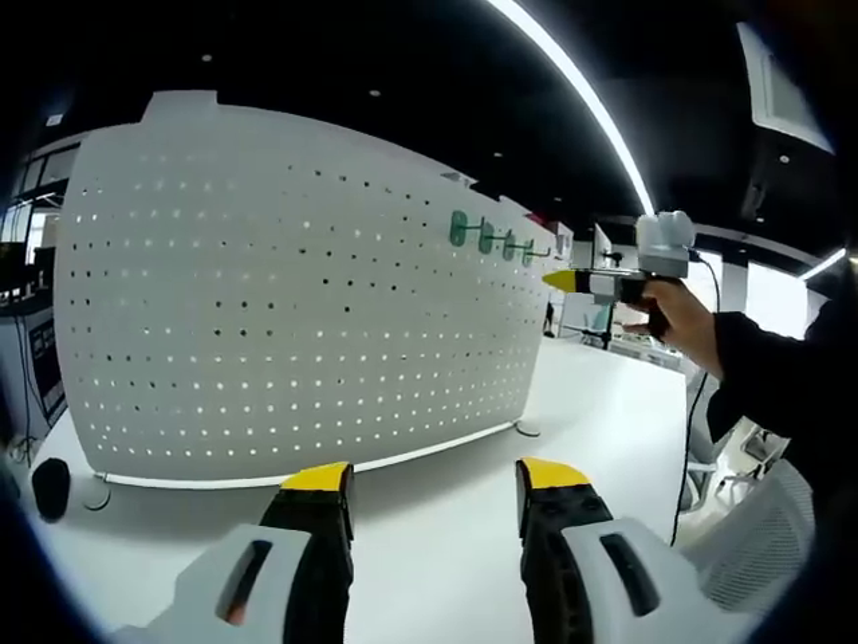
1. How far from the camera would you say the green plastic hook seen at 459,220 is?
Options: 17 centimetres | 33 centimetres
33 centimetres
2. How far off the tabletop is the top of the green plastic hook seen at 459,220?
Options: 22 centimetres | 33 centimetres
33 centimetres
